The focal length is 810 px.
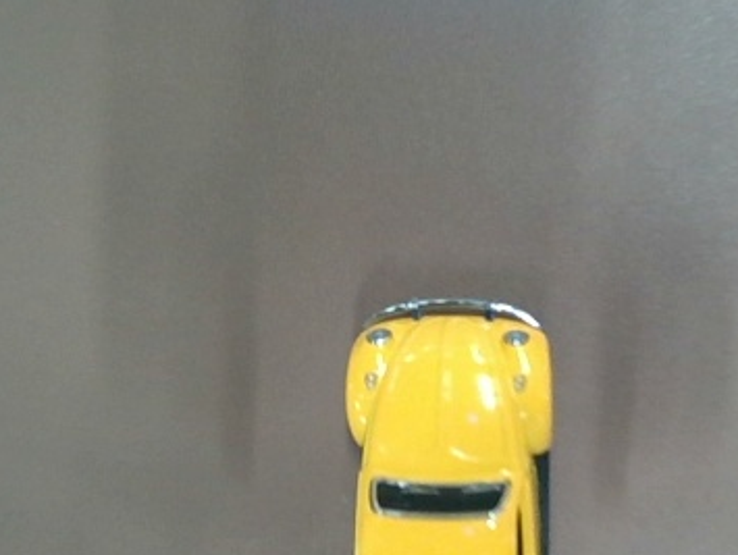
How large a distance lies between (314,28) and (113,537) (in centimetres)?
13.6

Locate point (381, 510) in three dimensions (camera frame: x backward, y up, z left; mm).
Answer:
(-161, -47, -2)

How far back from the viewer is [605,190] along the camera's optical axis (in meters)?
0.185

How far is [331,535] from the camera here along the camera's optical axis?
198 millimetres

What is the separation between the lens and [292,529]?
200 millimetres

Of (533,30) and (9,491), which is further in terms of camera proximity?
(9,491)

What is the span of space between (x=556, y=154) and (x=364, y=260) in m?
0.052

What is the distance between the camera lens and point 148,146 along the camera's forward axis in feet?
0.686

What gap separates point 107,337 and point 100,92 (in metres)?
0.060

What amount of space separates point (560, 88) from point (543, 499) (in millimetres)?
97

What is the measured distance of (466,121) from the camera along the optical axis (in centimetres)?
19.2

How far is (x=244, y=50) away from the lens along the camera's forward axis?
0.204 m

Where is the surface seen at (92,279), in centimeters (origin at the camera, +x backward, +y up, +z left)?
(-21.2, -0.1, 6.8)

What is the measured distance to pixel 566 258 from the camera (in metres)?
0.187

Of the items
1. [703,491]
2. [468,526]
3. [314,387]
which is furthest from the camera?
[314,387]

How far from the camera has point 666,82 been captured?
183 mm

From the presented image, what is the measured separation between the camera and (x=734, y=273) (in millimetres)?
178

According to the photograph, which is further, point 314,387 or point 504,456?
point 314,387

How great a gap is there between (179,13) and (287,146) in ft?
0.135

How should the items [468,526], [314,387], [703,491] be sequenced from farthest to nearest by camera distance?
[314,387], [703,491], [468,526]

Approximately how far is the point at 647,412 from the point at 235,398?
10.0cm

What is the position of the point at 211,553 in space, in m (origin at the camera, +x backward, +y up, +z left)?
(-0.204, -0.070, 0.040)

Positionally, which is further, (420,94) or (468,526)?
(420,94)
